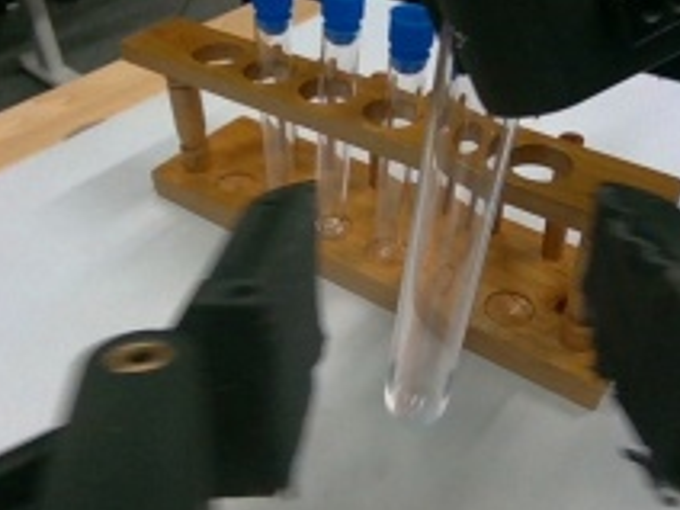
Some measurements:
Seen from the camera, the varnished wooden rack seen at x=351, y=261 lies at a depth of 30 centimeters.
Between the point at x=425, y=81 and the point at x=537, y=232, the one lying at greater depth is the point at x=537, y=232.
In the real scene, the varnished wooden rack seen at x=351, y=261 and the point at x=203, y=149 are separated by 10 centimeters, point to point.
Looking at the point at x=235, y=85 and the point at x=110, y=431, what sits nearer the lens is the point at x=110, y=431.
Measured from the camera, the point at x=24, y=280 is 33 centimeters away.
